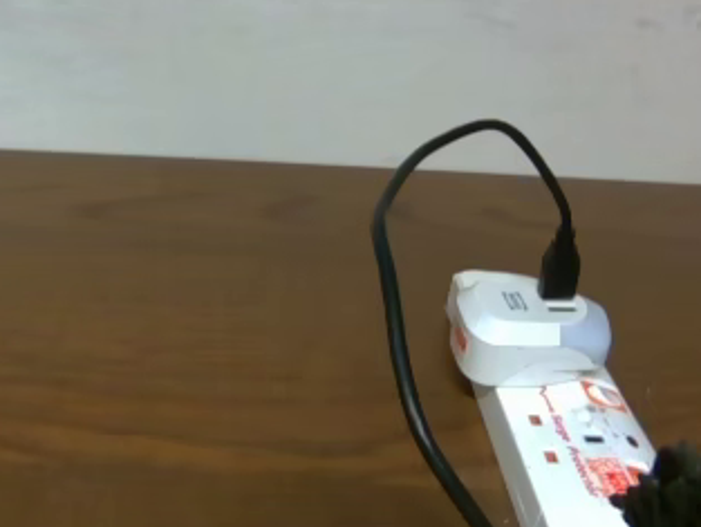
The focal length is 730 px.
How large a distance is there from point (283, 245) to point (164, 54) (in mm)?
198

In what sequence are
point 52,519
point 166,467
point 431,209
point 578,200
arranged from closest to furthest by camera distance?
point 52,519 → point 166,467 → point 431,209 → point 578,200

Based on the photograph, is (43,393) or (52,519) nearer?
(52,519)

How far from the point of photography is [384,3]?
565 mm

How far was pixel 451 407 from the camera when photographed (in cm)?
37.3

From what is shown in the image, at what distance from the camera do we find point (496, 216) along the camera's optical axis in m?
0.569

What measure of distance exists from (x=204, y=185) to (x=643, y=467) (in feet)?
1.241

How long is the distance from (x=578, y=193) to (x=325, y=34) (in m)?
0.243

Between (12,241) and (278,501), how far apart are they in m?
0.279

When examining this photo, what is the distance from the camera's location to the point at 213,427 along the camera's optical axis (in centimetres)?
34.2

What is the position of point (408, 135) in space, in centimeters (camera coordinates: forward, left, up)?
(62.2, -4.7, 10.7)

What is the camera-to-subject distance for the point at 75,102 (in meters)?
0.579

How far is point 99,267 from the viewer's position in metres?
0.451

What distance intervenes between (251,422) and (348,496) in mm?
61

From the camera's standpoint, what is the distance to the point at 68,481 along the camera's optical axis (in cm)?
30.3

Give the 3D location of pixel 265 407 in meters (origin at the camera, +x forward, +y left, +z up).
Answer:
(0.359, 0.043, -0.071)

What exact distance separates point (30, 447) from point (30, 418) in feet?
0.064

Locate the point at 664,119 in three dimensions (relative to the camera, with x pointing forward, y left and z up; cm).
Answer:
(63.5, -25.6, 11.9)

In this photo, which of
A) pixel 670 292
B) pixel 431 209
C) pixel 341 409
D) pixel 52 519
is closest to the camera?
pixel 52 519

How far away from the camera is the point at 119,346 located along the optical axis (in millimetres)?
386

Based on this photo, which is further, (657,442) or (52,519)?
(657,442)

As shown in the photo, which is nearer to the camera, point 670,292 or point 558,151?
point 670,292

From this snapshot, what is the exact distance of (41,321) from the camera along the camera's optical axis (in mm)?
396
